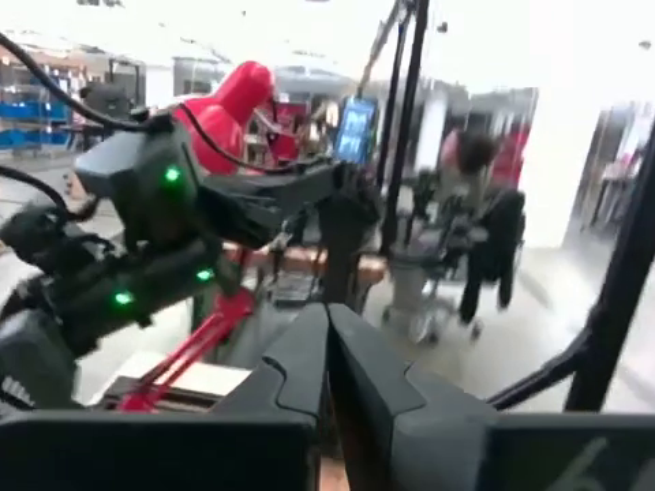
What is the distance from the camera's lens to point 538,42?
4.394 m

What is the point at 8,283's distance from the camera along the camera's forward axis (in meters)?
3.064

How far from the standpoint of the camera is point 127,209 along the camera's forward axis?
10.90 inches

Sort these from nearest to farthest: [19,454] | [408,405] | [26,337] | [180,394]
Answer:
[19,454] < [408,405] < [26,337] < [180,394]

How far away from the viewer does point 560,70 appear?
443.6 cm

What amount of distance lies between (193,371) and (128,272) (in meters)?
0.615

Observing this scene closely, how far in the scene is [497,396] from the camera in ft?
2.260

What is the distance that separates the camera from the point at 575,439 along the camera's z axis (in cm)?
3.6

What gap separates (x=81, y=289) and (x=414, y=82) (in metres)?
1.786

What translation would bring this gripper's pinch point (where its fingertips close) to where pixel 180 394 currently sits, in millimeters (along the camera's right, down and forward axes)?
(-264, 247, 656)

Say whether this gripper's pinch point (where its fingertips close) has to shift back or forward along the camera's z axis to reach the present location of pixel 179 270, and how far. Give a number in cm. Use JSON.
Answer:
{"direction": "forward", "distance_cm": 19.4}

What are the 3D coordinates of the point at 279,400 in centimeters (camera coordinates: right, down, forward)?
(-0.7, 2.1, 6.0)

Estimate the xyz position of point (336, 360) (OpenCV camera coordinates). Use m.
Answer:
(0.002, 0.023, 0.089)

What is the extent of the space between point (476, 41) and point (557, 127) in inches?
46.38

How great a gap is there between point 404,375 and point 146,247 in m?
0.269

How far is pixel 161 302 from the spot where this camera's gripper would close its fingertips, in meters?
0.234

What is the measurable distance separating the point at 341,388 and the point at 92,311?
282 mm

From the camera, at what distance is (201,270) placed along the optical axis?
12.14 inches

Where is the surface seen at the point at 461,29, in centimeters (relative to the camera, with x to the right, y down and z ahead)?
(131.0, -212.5, 444.7)

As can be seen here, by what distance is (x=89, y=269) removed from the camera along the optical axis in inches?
12.13

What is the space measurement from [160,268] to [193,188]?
0.060 metres

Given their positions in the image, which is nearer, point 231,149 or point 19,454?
point 19,454

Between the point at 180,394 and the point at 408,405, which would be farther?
the point at 180,394

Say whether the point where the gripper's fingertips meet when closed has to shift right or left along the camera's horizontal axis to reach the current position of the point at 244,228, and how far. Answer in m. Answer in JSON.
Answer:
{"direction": "left", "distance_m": 0.060}

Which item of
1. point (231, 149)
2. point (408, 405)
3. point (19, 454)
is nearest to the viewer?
point (19, 454)

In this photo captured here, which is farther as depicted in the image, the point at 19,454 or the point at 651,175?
the point at 651,175

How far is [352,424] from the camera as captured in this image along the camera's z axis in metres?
0.080
